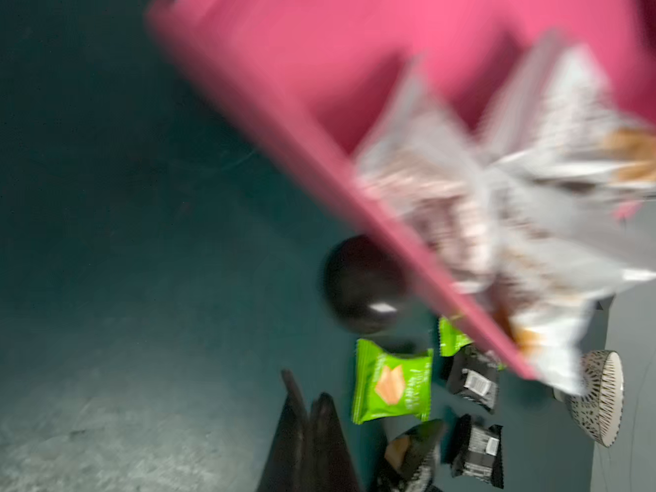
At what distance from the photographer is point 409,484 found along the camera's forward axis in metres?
0.245

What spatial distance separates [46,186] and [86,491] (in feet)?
0.428

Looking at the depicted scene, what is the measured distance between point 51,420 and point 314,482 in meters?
0.145

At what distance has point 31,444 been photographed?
141mm

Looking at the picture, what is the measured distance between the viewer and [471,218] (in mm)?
100

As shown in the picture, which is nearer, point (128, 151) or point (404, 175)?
point (404, 175)

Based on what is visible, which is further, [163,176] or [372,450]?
[372,450]

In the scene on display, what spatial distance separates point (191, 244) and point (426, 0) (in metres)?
0.142

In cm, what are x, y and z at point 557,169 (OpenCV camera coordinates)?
(7.6, -2.4, 11.4)

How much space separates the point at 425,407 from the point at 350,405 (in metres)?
0.074

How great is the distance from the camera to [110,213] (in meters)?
0.147

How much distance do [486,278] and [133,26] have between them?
18.2 centimetres

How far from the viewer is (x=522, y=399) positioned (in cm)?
43.9

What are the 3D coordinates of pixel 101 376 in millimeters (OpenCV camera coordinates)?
(-106, 57, 154)

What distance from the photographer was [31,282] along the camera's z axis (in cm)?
13.3

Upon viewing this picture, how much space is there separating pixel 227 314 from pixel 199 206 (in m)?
0.058

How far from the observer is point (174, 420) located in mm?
172

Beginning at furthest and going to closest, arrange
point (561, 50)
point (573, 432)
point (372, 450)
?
1. point (573, 432)
2. point (372, 450)
3. point (561, 50)

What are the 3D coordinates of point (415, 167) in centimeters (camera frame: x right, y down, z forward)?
(2.3, -2.0, 9.0)

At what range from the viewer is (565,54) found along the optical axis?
0.109 metres

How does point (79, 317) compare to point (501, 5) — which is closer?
point (501, 5)

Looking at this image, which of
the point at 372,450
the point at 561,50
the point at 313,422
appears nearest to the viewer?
the point at 313,422

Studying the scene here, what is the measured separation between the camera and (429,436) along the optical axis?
0.843 ft
